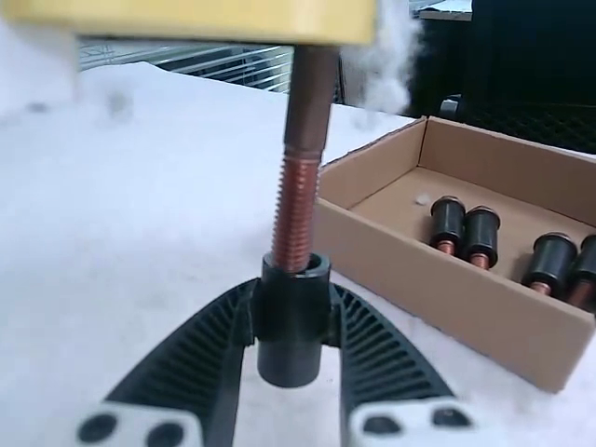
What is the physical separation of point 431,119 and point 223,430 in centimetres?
30.6

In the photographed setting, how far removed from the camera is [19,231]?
0.305 metres

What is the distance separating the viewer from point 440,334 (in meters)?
0.211

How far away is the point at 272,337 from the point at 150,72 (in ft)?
2.262

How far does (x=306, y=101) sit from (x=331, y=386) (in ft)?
0.448

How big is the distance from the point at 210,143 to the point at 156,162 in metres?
0.061

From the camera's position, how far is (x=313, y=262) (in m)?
0.122

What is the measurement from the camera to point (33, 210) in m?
0.329

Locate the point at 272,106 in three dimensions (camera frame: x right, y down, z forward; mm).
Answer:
(-44, -148, 530)

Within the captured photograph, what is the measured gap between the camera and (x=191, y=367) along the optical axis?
8.9cm

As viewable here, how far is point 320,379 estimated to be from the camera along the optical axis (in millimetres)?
191

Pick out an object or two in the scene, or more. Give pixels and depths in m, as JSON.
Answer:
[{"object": "black sleeve", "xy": [292, 322], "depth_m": 0.115}]

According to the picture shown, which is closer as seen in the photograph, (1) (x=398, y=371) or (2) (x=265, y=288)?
(1) (x=398, y=371)

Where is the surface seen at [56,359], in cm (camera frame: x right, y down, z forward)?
(-12.3, 6.7, 20.7)

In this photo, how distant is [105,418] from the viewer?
0.074 metres

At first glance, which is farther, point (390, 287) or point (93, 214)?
point (93, 214)

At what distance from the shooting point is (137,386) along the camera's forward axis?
0.274 feet

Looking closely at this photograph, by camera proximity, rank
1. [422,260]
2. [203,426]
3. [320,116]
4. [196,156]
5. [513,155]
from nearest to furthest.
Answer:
[203,426] < [320,116] < [422,260] < [513,155] < [196,156]
